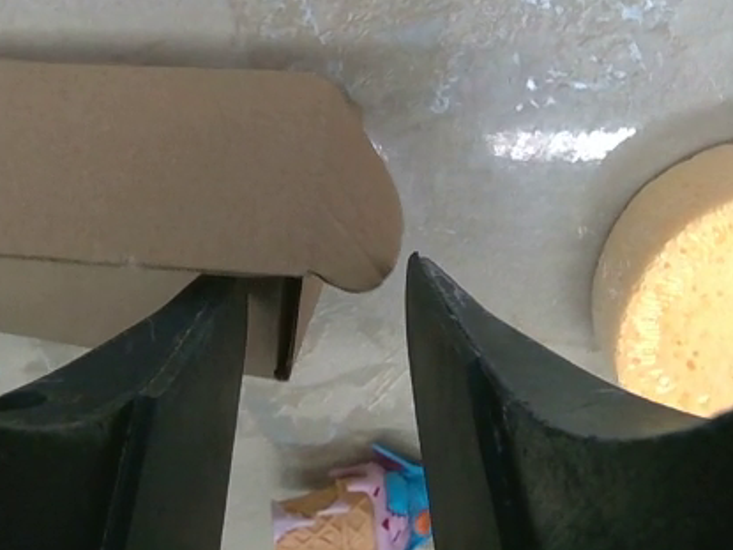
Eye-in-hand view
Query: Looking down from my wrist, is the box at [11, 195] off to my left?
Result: Yes.
